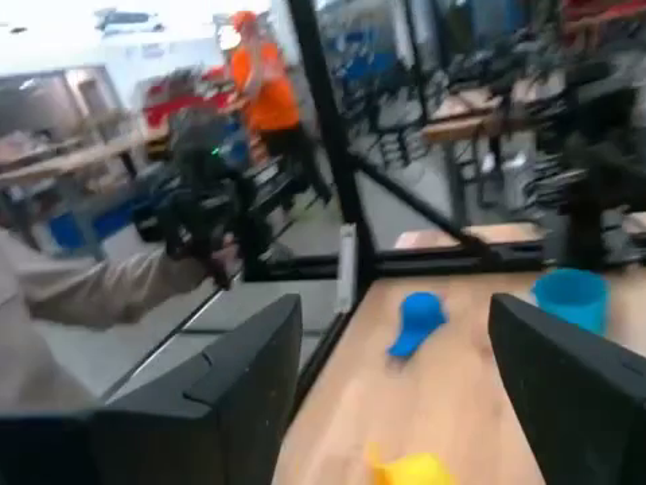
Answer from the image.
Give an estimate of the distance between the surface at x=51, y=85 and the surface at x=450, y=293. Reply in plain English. Roughly 417.5 cm in a straight line.
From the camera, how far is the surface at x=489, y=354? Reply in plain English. I'd estimate 52.1 cm.
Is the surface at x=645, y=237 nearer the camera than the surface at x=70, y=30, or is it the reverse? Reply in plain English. The surface at x=645, y=237, I think.
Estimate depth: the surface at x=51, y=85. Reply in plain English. About 377.6 cm from the camera.
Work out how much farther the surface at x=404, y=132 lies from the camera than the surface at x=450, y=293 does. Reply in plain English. Just about 153.2 cm.
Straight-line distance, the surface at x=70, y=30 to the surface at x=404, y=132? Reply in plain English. That's roughly 334.3 cm.
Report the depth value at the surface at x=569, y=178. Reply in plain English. The depth is 45.2 cm.
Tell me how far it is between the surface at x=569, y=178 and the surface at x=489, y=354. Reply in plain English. It comes to 23.1 cm.
